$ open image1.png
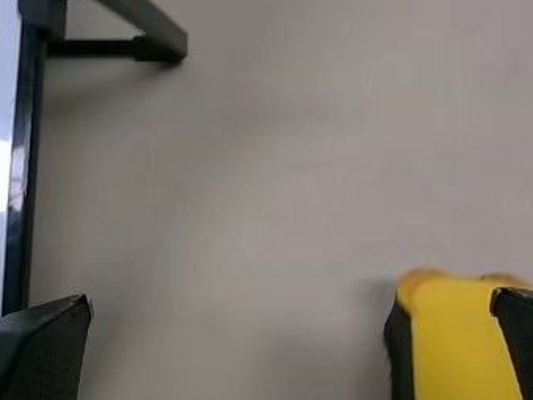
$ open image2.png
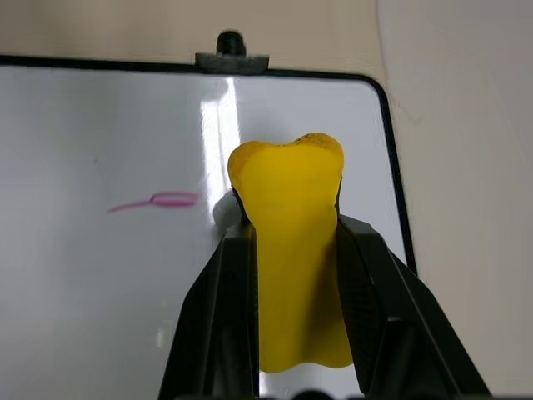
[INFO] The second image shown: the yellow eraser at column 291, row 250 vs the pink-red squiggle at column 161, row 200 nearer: The yellow eraser.
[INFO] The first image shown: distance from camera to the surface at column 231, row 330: 19.4 cm.
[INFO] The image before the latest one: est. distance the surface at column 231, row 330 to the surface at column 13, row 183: 8.3 cm.
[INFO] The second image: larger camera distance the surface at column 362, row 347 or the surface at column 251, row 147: The surface at column 251, row 147.
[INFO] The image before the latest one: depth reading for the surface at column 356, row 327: 19.8 cm.
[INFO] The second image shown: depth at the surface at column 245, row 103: 13.3 cm.
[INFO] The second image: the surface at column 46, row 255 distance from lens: 10.6 cm.
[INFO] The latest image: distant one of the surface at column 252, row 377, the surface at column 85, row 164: The surface at column 85, row 164.
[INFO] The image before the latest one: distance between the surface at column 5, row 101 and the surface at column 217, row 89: 9.1 cm.
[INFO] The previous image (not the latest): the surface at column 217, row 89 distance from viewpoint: 22.7 cm.
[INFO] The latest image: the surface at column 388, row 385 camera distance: 6.6 cm.
